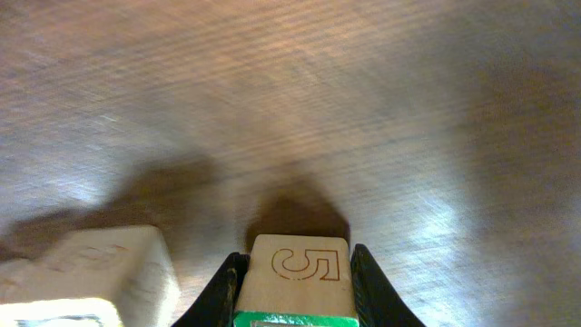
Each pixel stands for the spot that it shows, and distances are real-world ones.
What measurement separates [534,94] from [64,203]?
144mm

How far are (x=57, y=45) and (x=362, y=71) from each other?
3.13 inches

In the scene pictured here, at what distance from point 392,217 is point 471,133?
34 millimetres

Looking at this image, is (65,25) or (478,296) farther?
(478,296)

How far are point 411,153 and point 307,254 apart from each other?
0.142 ft

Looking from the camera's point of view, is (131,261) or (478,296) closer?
(131,261)

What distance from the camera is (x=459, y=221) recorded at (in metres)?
0.097

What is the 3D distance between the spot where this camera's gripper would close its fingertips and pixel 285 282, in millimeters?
19

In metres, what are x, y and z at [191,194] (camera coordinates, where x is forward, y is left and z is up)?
(0.092, 0.031, -0.010)

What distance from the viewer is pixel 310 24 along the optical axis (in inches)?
2.91

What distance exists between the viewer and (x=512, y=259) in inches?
4.08

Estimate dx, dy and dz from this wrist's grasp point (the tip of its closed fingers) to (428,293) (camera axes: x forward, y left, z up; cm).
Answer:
(1.4, -5.3, -1.5)

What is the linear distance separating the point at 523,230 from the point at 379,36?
0.269ft

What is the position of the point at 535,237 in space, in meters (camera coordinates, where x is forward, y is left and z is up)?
(0.100, -0.084, -0.025)

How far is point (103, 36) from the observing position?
74 millimetres

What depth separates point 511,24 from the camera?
0.074 meters

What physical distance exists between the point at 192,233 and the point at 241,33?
0.211 feet

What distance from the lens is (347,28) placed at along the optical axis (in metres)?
0.074

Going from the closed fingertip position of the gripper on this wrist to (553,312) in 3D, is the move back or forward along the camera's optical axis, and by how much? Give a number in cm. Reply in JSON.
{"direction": "forward", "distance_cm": 1.9}

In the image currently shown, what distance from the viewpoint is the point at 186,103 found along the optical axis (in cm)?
8.1

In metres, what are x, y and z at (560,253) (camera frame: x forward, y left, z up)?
(0.103, -0.095, -0.032)

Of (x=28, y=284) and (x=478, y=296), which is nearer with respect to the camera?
(x=28, y=284)

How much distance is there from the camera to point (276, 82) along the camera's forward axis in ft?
0.260

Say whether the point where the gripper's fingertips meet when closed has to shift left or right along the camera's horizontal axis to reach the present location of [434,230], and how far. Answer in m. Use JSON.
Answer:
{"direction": "right", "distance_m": 0.049}

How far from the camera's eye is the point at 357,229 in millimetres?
98
